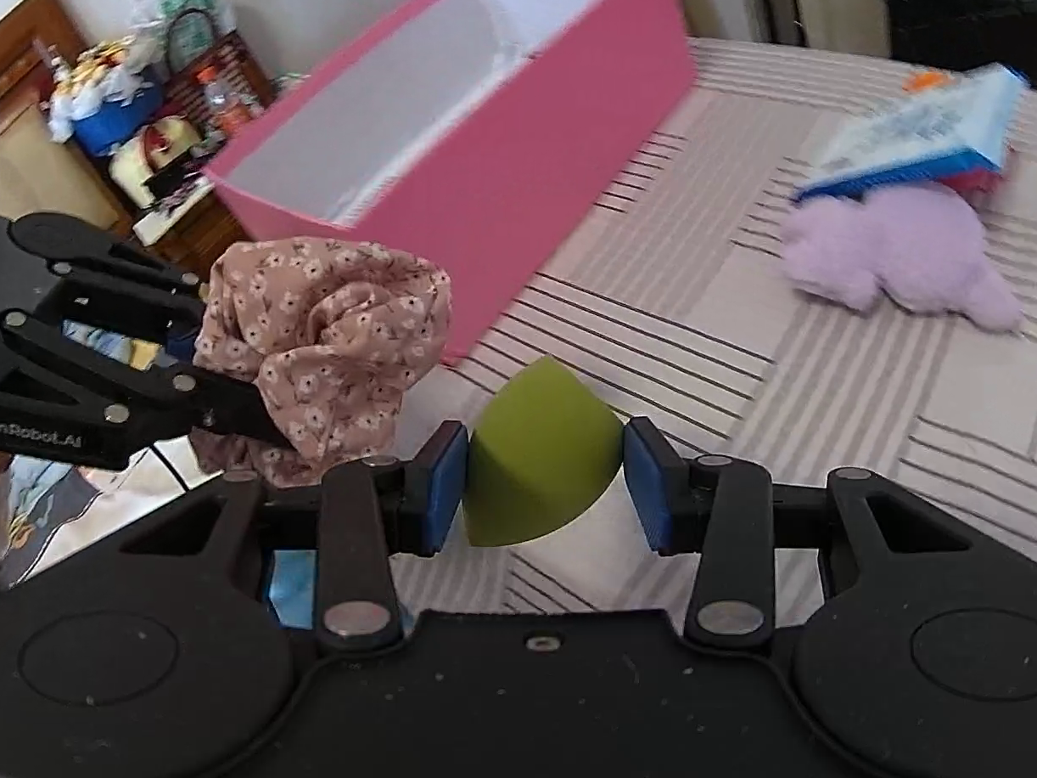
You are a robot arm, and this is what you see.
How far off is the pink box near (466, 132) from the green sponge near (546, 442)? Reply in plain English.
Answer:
About 0.191 m.
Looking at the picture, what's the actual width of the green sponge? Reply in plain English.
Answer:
Around 0.045 m, I'd say.
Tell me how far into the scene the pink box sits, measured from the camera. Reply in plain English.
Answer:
The pink box sits about 0.292 m away.
